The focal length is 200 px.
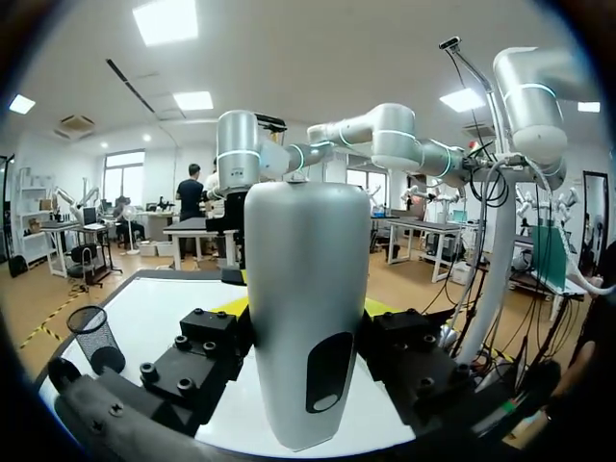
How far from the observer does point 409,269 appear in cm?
296.9

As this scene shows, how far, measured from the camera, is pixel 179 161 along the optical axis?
4382 mm

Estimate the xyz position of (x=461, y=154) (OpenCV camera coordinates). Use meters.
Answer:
(0.558, -0.255, 0.547)

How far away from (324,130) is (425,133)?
4163mm

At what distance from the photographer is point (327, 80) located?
7.291 ft

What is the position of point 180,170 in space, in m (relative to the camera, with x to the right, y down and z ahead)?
(-3.302, -1.405, 4.425)

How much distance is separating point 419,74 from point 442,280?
2787mm

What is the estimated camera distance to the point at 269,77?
2.139 m

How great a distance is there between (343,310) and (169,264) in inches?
138.08

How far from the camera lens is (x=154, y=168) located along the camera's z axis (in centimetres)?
419.4

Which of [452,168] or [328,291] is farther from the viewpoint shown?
[452,168]

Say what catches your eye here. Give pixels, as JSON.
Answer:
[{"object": "dark oval window", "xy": [328, 371]}]

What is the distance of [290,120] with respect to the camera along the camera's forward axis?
3.688 metres

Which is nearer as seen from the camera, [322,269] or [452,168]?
[322,269]

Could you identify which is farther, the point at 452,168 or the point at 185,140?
the point at 185,140

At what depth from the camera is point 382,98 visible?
2543 millimetres

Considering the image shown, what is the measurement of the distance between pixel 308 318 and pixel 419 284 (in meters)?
2.834

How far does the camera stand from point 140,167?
404.7 centimetres
